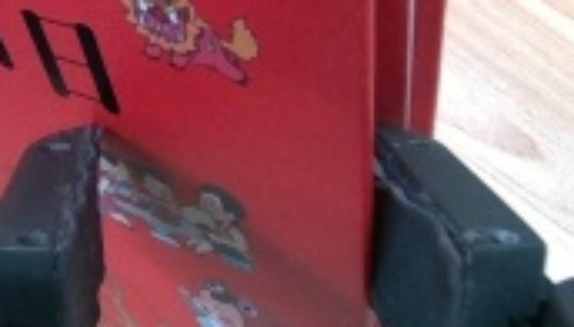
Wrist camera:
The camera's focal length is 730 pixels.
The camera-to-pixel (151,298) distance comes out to 161 millimeters.
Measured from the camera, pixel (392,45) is 84 millimeters away.
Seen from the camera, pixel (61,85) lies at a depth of 97 millimeters.
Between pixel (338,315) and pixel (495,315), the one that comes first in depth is pixel (495,315).
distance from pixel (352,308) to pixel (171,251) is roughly 41 millimeters
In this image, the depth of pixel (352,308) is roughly 102 millimeters.
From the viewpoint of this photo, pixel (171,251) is 130 millimeters away.
